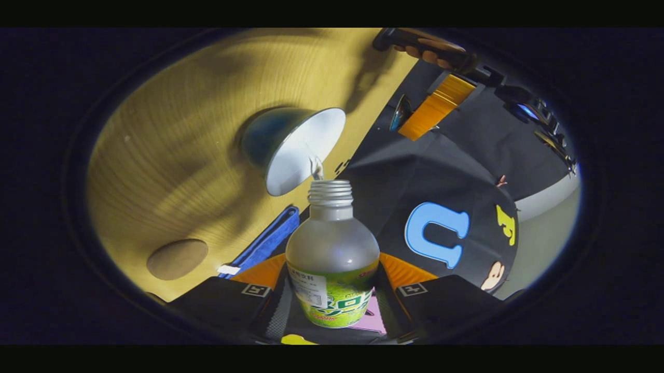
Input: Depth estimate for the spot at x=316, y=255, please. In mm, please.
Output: 87 millimetres
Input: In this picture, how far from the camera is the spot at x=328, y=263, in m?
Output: 0.085 metres
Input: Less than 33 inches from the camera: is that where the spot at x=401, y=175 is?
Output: yes
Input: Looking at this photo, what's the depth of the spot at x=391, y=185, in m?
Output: 0.592 metres
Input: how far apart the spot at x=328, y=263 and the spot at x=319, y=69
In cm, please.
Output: 20.5 centimetres
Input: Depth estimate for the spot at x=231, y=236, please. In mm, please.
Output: 229 millimetres
